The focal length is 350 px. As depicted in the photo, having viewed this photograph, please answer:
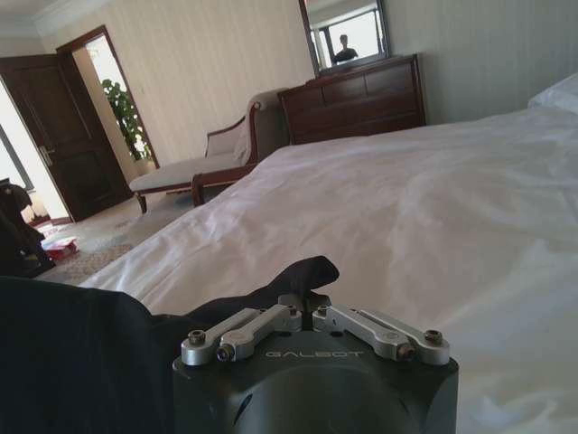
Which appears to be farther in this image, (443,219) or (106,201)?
(106,201)

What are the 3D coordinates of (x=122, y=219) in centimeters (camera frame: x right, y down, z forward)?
(-185.0, -0.8, 401.6)

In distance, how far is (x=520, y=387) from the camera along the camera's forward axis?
0.972 ft

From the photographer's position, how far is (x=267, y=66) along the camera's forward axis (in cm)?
352.2

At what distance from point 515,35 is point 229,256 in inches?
121.79

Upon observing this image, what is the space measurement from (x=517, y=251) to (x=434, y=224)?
0.435 ft

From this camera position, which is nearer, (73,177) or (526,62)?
(526,62)

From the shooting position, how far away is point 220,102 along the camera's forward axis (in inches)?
153.11

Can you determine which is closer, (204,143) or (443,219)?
(443,219)

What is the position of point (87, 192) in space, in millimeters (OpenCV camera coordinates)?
(-2626, -370, 4672)

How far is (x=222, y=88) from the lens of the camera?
3.806 m

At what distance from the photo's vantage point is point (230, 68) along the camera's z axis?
367.9 cm

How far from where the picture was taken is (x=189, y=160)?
4.141m

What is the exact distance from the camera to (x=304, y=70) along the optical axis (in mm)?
3388

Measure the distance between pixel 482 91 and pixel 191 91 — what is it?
2921 millimetres

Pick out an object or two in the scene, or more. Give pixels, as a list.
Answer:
- clothes (73, 353)

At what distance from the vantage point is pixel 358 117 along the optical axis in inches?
113.80

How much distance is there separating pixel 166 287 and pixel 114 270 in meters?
0.254
